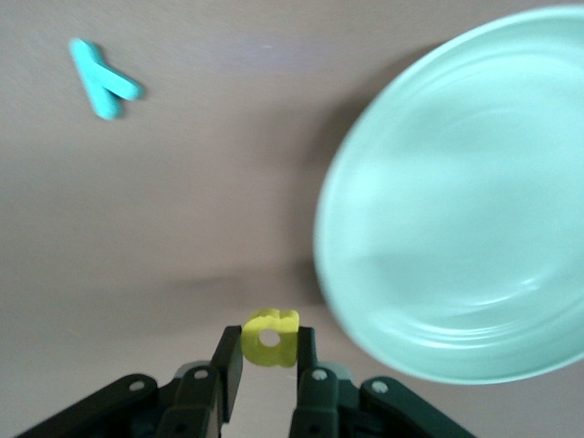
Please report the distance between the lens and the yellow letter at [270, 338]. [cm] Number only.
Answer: 16.0
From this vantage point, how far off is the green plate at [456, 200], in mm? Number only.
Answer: 193
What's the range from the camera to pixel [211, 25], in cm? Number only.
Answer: 16.5
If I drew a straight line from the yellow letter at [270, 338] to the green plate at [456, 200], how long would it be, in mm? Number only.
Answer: 123
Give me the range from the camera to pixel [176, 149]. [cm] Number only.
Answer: 18.6
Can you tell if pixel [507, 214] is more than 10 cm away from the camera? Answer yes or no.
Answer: Yes.
